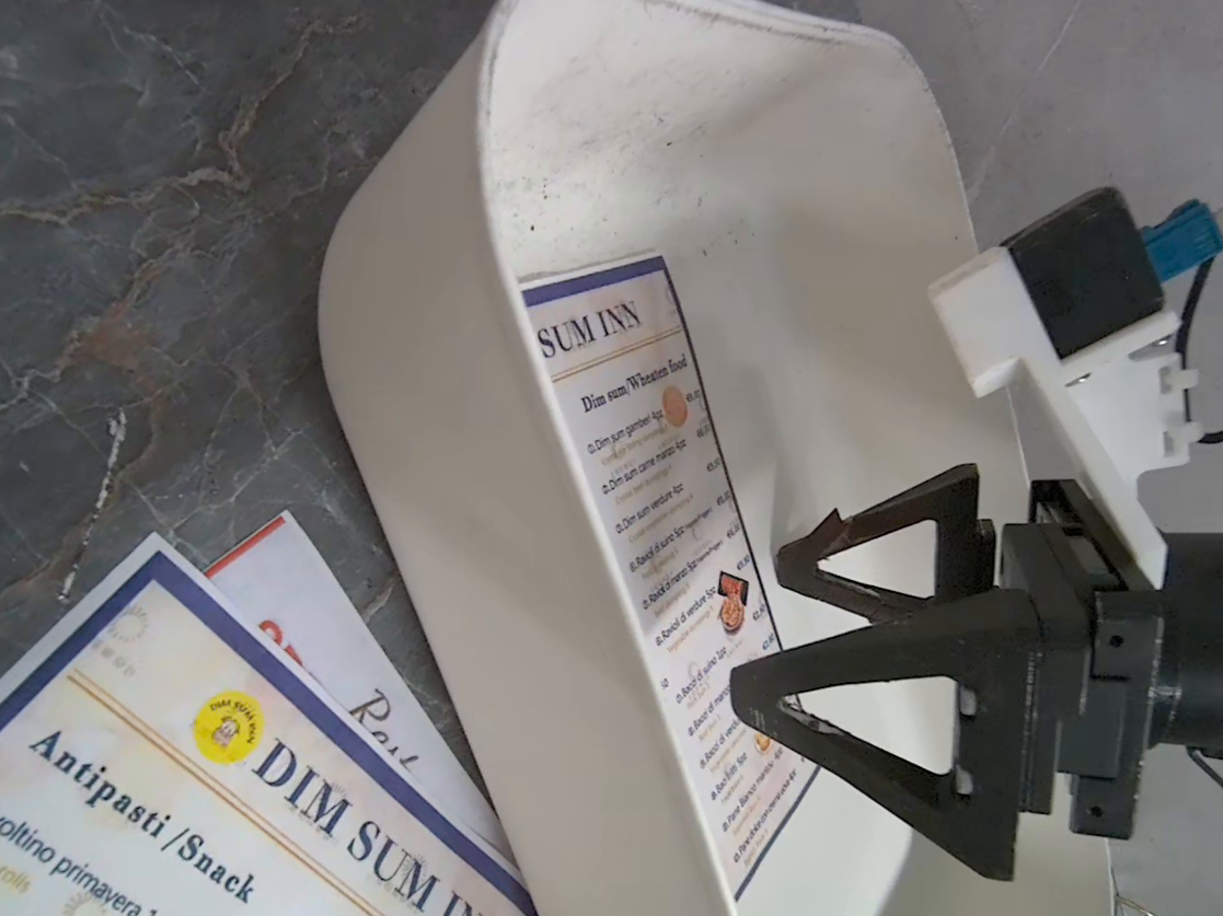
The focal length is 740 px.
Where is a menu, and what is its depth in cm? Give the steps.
Location: (610, 326)
Endpoints: (590, 271), (780, 828)
Size in the image = sqrt((780 - 590)^2 + (828 - 271)^2) = 589 px
Actual size ≈ 20.0 cm
Distance from the camera = focal length * actual size / size in the image = 740 * 20.0 / 589 = 25.1 cm
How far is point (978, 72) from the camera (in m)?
0.472
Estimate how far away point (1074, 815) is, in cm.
19.2
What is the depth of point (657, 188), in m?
0.255
